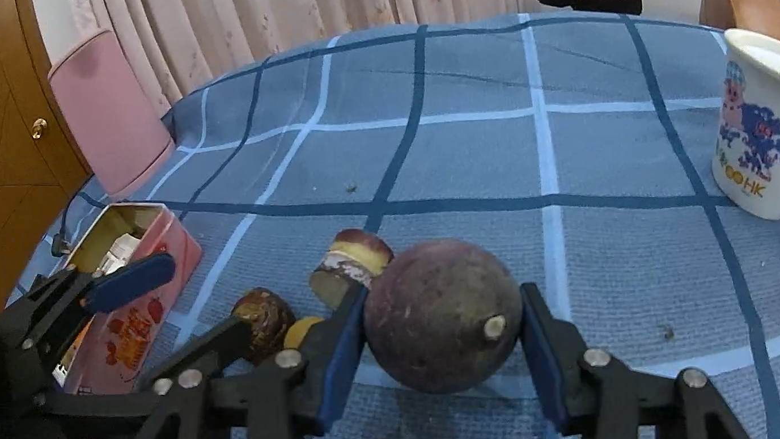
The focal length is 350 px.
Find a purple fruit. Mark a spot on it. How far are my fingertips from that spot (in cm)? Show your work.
Where the fingertips would meet: pixel (443, 299), depth ≈ 12.9 cm
Purple fruit: pixel (443, 315), depth ≈ 8.8 cm
Ahead = object depth − fingertip depth = 8.8 − 12.9 = -4.1 cm
Right of the fingertips ≈ 0.0 cm
Down from the fingertips ≈ -0.7 cm
Total distance = √(ahead² + right² + down²) = √((-4.1)² + 0.0² + (-0.7)²) = 4.2 cm
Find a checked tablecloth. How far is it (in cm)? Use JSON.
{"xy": [593, 156], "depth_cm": 21.2}
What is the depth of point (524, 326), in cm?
10.1
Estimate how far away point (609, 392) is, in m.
0.062
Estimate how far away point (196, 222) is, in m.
0.245
